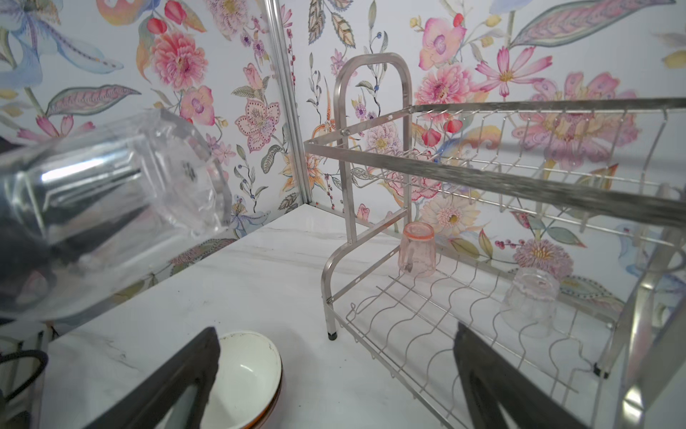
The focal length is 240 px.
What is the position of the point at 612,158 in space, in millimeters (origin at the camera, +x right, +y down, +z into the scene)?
(441, -65, 379)

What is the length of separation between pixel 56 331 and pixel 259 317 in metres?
0.48

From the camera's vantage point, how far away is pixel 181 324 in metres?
0.50

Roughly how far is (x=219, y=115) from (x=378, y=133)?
1.517 ft

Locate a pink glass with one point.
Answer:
(416,250)

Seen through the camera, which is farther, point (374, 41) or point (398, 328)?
point (374, 41)

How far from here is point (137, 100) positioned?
0.57 meters

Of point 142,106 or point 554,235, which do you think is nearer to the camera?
point 554,235

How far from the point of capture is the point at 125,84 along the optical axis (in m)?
0.55

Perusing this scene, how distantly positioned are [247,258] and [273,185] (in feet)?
0.97

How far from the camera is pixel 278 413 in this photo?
0.34 meters

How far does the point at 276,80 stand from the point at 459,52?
559 millimetres

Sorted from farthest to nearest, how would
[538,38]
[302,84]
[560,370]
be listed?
[302,84]
[538,38]
[560,370]

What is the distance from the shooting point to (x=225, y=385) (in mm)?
322

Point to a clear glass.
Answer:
(531,300)

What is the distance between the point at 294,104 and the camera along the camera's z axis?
835 mm

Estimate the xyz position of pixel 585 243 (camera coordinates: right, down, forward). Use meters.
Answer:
(0.460, 0.070, 0.438)

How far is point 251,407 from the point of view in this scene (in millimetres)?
306

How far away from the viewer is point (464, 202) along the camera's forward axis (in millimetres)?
563
